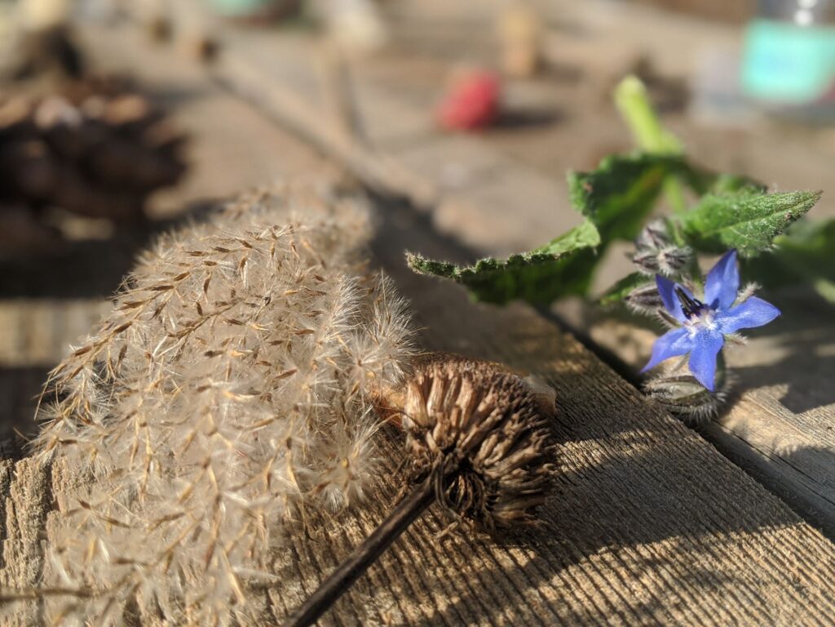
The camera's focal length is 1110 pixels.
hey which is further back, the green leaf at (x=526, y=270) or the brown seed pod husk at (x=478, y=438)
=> the green leaf
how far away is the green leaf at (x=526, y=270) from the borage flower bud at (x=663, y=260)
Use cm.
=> 2.9 centimetres
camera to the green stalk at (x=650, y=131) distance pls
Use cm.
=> 28.8 centimetres
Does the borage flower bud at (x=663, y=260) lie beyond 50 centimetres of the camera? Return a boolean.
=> false
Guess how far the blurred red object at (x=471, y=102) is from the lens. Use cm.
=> 38.5 centimetres
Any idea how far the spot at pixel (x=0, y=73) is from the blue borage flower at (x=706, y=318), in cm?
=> 37.1 centimetres
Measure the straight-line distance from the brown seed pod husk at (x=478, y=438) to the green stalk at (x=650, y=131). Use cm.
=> 13.7 centimetres
